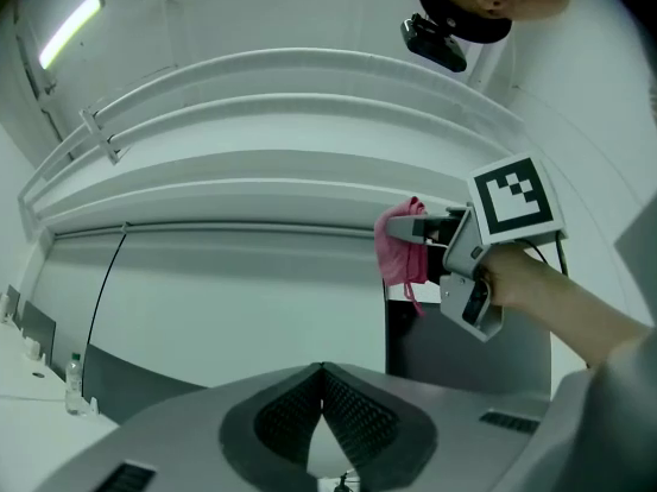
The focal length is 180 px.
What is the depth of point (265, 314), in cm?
77.8
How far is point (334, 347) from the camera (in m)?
0.740
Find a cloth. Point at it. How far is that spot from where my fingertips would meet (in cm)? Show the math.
Where the fingertips would meet: pixel (330, 356), depth ≈ 11.0 cm
Cloth: pixel (403, 262), depth ≈ 23.1 cm
Ahead = object depth - fingertip depth = 23.1 - 11.0 = 12.1 cm
Right of the fingertips ≈ 10.8 cm
Down from the fingertips ≈ -6.9 cm
Distance = √(ahead² + right² + down²) = √(12.1² + 10.8² + (-6.9)²) = 17.6 cm
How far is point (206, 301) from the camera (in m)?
0.782
